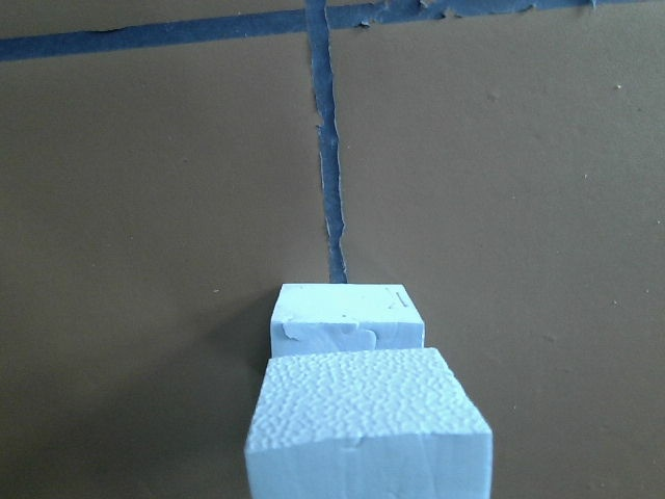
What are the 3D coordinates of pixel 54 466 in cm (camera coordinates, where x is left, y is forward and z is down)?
(15.1, 26.0, 11.6)

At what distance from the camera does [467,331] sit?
0.818ft

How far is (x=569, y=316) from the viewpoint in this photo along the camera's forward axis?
0.249 m

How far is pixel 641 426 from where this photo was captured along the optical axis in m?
0.261

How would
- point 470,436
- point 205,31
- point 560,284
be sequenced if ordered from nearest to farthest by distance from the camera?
point 470,436, point 205,31, point 560,284

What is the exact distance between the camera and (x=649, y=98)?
23.0 centimetres

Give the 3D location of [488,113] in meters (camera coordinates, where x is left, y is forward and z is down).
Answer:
(-0.074, 0.230, -0.066)

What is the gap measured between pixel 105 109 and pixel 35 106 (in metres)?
0.033

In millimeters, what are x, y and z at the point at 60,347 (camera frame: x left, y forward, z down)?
(140, 248, 49)

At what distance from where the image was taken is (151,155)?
0.231m

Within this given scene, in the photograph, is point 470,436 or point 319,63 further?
point 319,63

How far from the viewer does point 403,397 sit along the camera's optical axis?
0.115 meters

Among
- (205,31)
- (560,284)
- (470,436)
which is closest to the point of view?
(470,436)

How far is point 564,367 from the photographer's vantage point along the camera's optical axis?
0.254 meters

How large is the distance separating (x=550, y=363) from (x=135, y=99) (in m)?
0.245

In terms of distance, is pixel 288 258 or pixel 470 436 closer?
pixel 470 436

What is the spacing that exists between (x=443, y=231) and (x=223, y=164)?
112 millimetres

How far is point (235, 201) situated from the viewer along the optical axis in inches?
9.28

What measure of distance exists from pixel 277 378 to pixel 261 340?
126 millimetres

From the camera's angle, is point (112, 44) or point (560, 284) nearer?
point (112, 44)

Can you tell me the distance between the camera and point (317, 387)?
0.397 ft

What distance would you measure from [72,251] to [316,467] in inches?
7.52

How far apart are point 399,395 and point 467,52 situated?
174 millimetres
